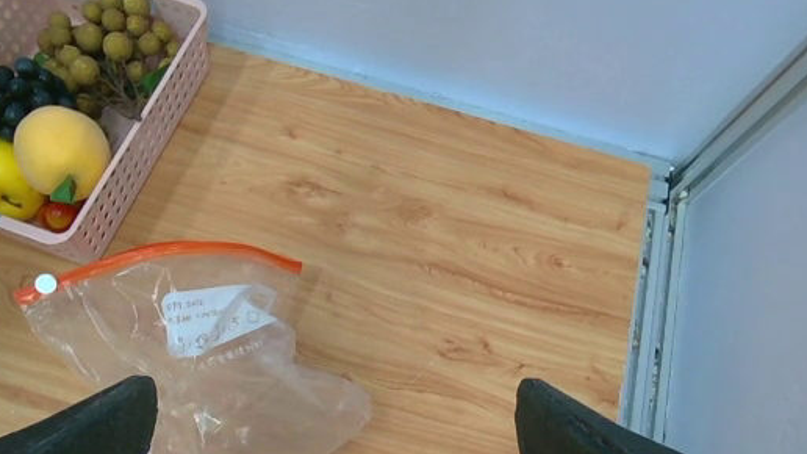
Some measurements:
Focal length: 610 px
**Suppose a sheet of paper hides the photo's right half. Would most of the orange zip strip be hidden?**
no

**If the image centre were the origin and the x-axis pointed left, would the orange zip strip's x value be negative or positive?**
positive

